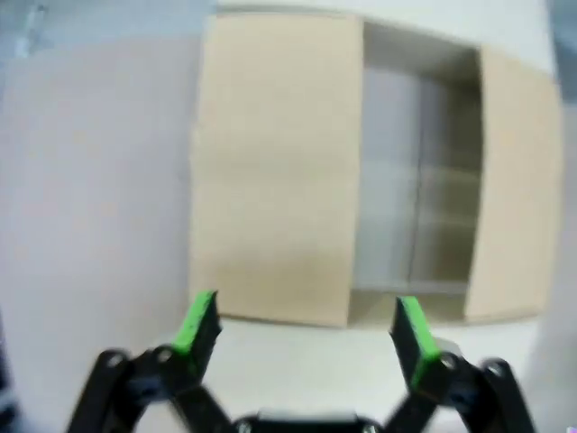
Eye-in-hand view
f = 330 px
Let me know the depth of the point at (53,121).
Approximately 33.2 centimeters.
Is it the case that the point at (400,340) is closer to the camera than the box at (271,163)?
Yep.
The point at (365,191) and the point at (300,103): which is further from the camera?
The point at (365,191).
